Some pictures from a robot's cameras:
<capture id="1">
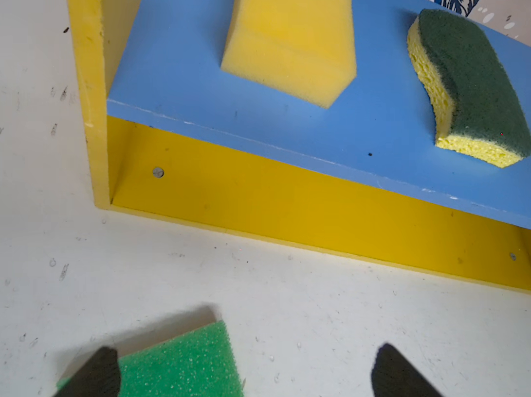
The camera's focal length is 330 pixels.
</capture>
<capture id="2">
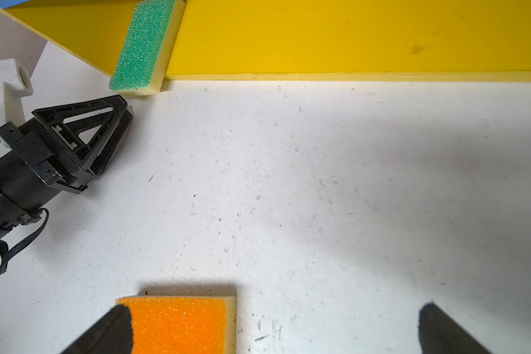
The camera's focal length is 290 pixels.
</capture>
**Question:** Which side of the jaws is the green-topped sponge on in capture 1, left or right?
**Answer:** right

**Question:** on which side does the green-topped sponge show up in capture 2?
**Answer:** left

